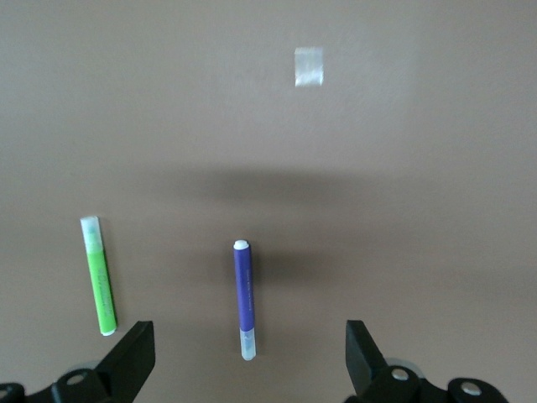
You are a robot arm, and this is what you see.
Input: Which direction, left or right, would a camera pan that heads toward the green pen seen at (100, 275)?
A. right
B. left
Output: B
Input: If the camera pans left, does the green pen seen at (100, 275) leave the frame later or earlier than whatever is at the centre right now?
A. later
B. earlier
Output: A
